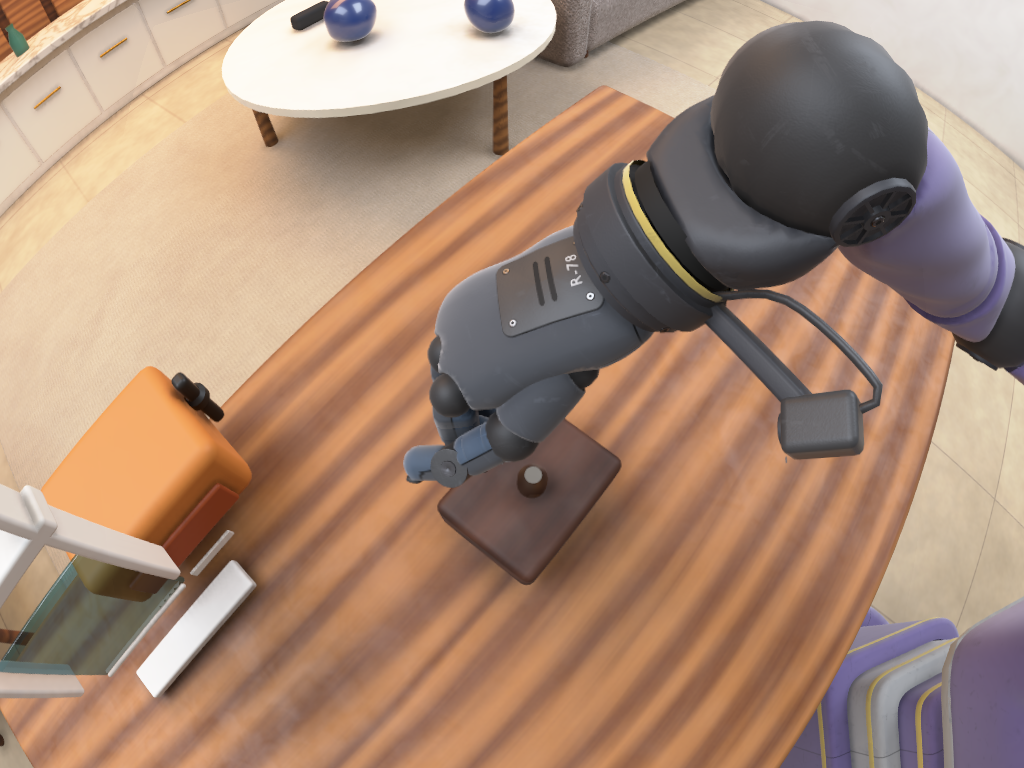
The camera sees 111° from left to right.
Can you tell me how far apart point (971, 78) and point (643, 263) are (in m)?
3.873

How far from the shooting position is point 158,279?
155.1 cm

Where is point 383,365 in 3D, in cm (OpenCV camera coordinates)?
(-13.6, -2.0, 55.1)

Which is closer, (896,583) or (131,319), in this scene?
(896,583)

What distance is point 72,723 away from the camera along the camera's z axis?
357 millimetres

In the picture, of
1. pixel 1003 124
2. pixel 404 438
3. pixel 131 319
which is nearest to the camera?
pixel 404 438

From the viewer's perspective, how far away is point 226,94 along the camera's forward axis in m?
2.048

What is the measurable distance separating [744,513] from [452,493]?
0.290m

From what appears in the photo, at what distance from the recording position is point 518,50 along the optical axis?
1.433 meters

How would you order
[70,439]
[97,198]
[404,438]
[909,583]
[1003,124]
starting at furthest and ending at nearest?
1. [1003,124]
2. [97,198]
3. [70,439]
4. [909,583]
5. [404,438]

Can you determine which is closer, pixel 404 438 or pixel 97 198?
pixel 404 438

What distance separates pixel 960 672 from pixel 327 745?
661mm

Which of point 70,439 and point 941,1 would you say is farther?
point 941,1

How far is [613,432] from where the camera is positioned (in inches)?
20.51

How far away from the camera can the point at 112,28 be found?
176.0 cm

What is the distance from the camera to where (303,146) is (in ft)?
5.990

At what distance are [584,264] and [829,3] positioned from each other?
3854 mm

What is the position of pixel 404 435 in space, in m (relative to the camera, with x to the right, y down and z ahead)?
(-0.107, 0.051, 0.518)

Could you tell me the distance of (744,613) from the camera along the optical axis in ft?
1.444

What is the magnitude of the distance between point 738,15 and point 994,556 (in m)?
3.157

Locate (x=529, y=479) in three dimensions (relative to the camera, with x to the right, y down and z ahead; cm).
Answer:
(1.3, 7.2, 39.5)

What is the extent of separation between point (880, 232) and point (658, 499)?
0.395m

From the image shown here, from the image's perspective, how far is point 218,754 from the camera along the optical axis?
0.369 metres
